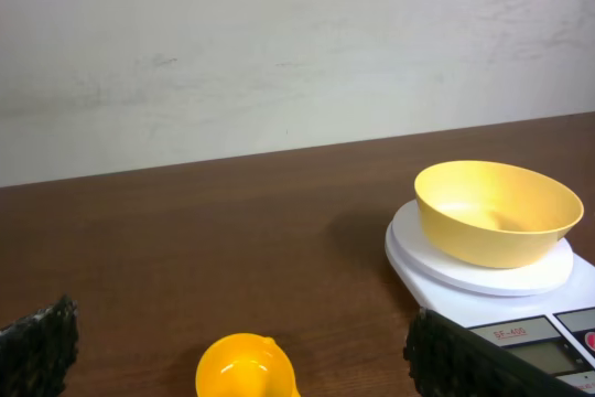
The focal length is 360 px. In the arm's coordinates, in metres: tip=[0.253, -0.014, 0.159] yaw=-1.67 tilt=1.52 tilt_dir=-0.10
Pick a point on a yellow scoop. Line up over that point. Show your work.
Yellow scoop: pixel (244, 369)
Spot straight below the gripper: below the image
Offset right in the image ≈ -0.018 m
Offset up in the image ≈ 0.094 m
Image right, in the arm's axes = (cos(yaw), sin(yaw)) = (cos(-1.67), sin(-1.67)) = (-0.099, -0.995)
Image up, in the arm's axes = (-sin(yaw), cos(yaw)) = (0.995, -0.099)
Move = offset right × image right + offset up × image up = -0.018 × (-0.099, -0.995) + 0.094 × (0.995, -0.099) = (0.095, 0.009) m
New position = tip + move = (0.253, -0.014) + (0.095, 0.009) = (0.348, -0.005) m
Length of the move = √(0.095² + 0.009²) = 0.095 m
Lined up to begin with (within 0.02 m)? 0.095 ≥ 0.02, so no
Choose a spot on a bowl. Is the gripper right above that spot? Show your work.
Bowl: pixel (498, 211)
Spot straight below the gripper: below the image
Offset right in the image ≈ 0.231 m
Offset up in the image ≈ 0.228 m
Image right, in the arm's axes = (cos(yaw), sin(yaw)) = (cos(-1.67), sin(-1.67)) = (-0.099, -0.995)
Image up, in the arm's axes = (-sin(yaw), cos(yaw)) = (0.995, -0.099)
Move = offset right × image right + offset up × image up = 0.231 × (-0.099, -0.995) + 0.228 × (0.995, -0.099) = (0.204, -0.252) m
New position = tip + move = (0.253, -0.014) + (0.204, -0.252) = (0.457, -0.266) m
Length of the move = √(0.204² + (-0.252)²) = 0.324 m
Lined up (within 0.02 m)? 0.324 ≥ 0.02, so no
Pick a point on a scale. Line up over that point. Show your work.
Scale: pixel (528, 307)
Spot straight below the gripper: below the image
Offset right in the image ≈ 0.199 m
Offset up in the image ≈ 0.128 m
Image right, in the arm's axes = (cos(yaw), sin(yaw)) = (cos(-1.67), sin(-1.67)) = (-0.099, -0.995)
Image up, in the arm's axes = (-sin(yaw), cos(yaw)) = (0.995, -0.099)
Move = offset right × image right + offset up × image up = 0.199 × (-0.099, -0.995) + 0.128 × (0.995, -0.099) = (0.108, -0.211) m
New position = tip + move = (0.253, -0.014) + (0.108, -0.211) = (0.361, -0.225) m
Length of the move = √(0.108² + (-0.211)²) = 0.237 m
Lined up to begin with (within 0.02 m)? 0.237 ≥ 0.02, so no
